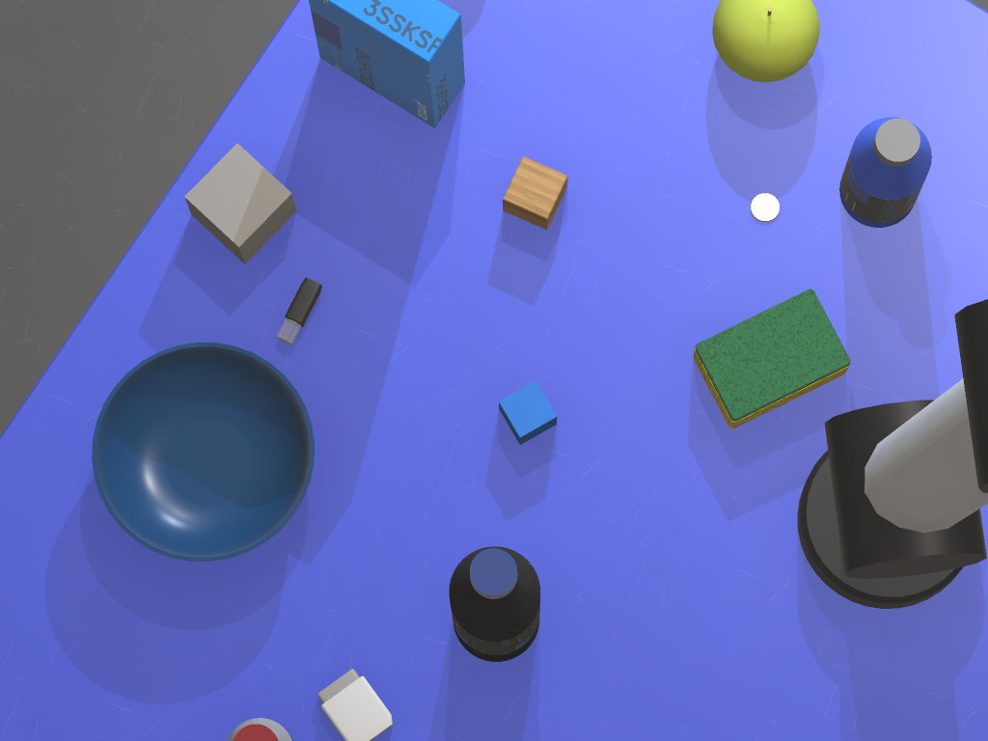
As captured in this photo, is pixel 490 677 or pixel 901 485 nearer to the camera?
pixel 901 485

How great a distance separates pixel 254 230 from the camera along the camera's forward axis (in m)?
2.48

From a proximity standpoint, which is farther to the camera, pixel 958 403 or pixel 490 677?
pixel 490 677

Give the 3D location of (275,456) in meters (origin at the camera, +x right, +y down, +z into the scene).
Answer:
(-0.152, 0.060, 2.498)

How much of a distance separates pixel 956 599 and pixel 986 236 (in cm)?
25.9

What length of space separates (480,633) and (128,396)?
324 mm

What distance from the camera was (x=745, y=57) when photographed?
2502mm

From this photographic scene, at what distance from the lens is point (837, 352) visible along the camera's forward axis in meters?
2.48

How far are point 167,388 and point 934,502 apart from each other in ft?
1.89

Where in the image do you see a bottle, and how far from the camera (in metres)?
[495, 603], 2.289 metres

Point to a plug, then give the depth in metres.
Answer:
(355,708), 2.460 metres

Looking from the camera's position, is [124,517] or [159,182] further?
[159,182]

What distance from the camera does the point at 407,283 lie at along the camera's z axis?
8.298 ft

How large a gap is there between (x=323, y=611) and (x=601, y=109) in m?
0.41

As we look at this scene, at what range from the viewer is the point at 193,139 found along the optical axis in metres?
3.51

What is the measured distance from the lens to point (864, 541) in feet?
7.63

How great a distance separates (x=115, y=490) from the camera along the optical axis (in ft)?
8.12

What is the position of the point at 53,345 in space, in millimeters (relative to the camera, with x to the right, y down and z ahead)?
(-425, -24, 3467)

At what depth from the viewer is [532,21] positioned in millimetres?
2566
